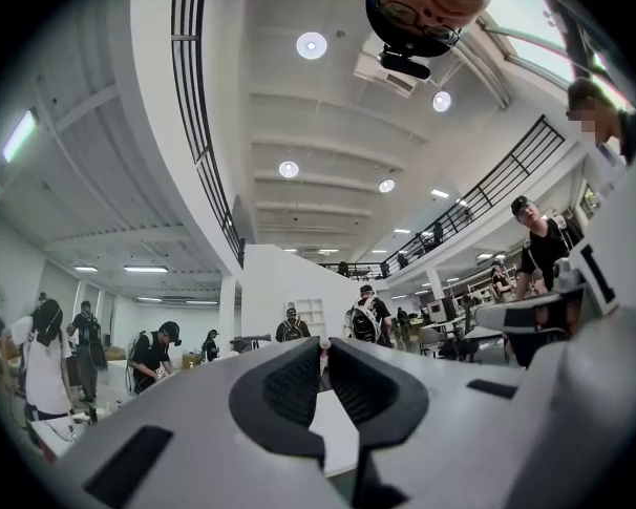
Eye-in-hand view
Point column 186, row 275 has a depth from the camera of 3.472 m.
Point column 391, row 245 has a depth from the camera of 9.849 m.
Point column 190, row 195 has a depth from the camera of 1.493 m.
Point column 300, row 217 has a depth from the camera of 7.799 m.
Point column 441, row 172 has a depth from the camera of 4.561 m.
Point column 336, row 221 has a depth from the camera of 8.449 m.
